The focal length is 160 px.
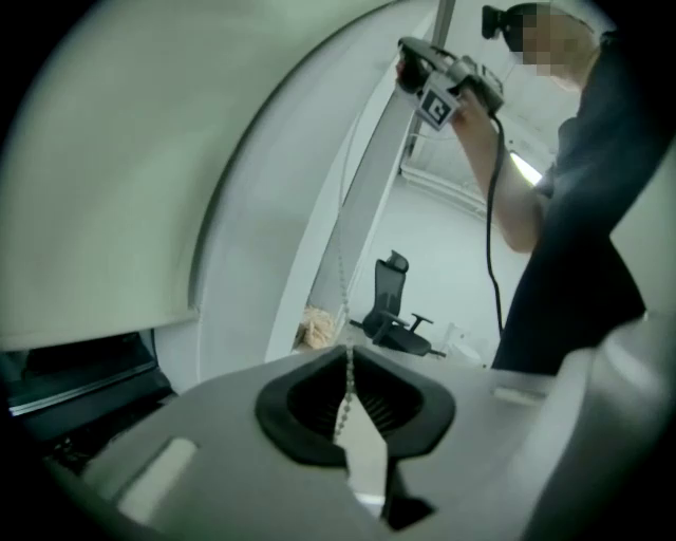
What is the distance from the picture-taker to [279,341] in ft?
0.695

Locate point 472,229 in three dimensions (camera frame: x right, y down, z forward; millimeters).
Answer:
(2051, -607, 2068)

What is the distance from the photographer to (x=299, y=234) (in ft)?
0.581

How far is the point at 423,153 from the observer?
5.953 feet

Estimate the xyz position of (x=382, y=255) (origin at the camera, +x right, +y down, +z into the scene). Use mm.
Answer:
(589, -191, 2288)

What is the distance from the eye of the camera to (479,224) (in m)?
2.045

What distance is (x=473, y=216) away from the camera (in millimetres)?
2058

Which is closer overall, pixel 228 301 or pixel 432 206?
pixel 228 301

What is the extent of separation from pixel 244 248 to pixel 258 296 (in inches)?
2.56

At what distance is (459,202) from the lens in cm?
204.1

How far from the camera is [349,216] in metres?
0.962

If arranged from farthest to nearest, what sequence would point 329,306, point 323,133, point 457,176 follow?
point 457,176
point 329,306
point 323,133

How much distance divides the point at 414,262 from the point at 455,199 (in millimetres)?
1211

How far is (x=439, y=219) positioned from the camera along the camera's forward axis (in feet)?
7.079

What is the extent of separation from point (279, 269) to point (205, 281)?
0.141 metres

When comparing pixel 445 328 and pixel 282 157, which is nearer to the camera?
pixel 282 157

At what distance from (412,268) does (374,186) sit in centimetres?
161.4
